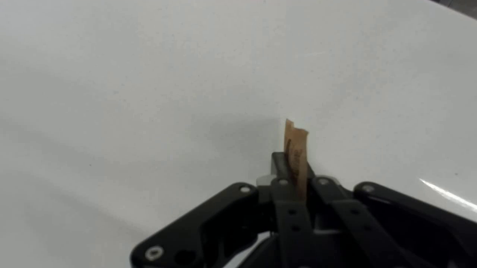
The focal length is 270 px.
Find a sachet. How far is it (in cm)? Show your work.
Position in the image: (299, 143)
Opposite edges: (286, 159), (307, 159)
Size in pixels = 307 - 286 = 21 px
Real size ≈ 1.2 cm
Distance = focal length * real size / size in pixels = 270 * 1.2 / 21 = 15.4 cm
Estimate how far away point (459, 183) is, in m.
0.17
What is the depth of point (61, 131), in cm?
20.6
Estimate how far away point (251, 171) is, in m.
0.19
